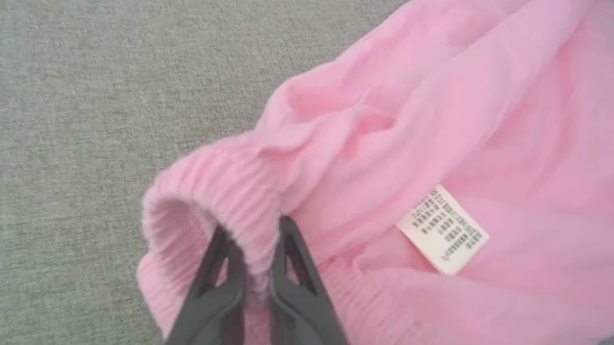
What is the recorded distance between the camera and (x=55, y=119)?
151 mm

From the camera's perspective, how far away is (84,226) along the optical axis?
0.439 ft

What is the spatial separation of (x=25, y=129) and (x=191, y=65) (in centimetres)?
7.1

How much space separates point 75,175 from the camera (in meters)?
0.142

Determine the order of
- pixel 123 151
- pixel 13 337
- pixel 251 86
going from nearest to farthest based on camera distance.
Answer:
1. pixel 13 337
2. pixel 123 151
3. pixel 251 86

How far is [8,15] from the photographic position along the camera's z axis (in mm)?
171

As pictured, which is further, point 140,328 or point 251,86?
point 251,86

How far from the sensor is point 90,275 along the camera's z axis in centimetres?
12.7

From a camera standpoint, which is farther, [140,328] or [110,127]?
[110,127]

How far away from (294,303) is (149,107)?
4.66 inches

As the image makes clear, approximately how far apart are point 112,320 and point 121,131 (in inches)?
2.74

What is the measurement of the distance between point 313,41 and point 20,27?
130mm

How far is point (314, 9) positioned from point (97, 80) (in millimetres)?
123

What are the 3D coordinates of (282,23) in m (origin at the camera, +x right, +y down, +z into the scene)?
(-0.013, -0.075, 0.222)

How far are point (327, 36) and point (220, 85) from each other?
0.071 meters

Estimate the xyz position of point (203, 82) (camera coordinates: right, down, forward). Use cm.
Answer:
(-4.4, -3.8, 18.3)

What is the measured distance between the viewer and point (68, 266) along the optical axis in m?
0.126

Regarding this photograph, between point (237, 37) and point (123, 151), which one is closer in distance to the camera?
point (123, 151)

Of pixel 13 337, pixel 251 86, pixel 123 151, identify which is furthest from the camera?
pixel 251 86

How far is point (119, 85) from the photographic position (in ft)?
0.553

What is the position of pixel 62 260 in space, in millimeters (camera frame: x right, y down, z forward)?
(-75, 27, 126)

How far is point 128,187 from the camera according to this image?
146 mm

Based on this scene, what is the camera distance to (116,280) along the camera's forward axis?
0.128 m
